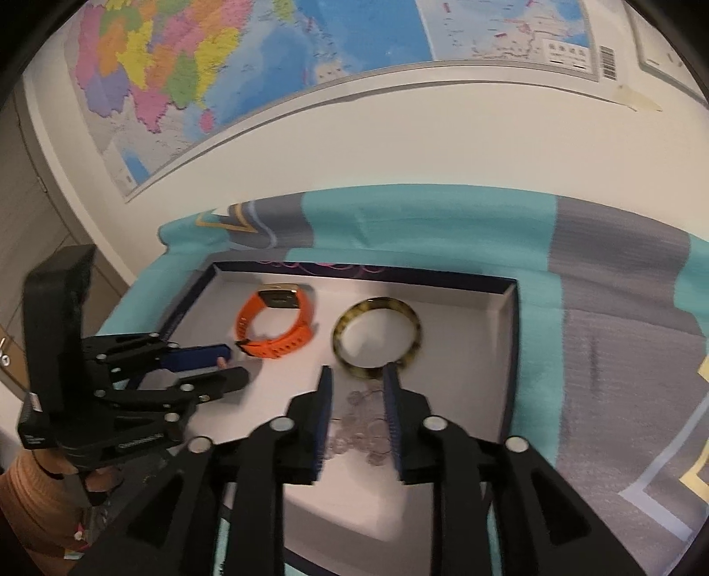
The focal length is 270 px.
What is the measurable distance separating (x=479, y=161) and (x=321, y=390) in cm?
21.3

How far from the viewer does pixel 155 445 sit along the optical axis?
95 millimetres

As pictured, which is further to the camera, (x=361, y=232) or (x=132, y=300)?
(x=132, y=300)

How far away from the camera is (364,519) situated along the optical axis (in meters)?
0.111

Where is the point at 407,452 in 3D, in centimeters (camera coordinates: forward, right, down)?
(7.1, 1.5, 4.3)

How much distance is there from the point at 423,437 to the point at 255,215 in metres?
0.332

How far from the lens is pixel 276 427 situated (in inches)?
2.92

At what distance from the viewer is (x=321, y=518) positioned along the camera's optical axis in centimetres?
11.6

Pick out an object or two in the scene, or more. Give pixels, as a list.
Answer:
- clear crystal-bead bracelet (360,425)

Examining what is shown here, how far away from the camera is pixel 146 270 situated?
1.448 ft

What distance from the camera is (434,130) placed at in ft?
0.606

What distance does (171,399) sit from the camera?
12.0 centimetres

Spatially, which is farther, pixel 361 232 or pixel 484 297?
pixel 361 232

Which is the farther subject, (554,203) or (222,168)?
(222,168)

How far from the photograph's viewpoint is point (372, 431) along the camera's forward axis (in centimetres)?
13.5

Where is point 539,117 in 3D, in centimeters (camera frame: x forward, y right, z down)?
(13.3, 14.0, -14.5)

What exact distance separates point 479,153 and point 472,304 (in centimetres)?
12.8

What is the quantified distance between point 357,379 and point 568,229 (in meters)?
0.211
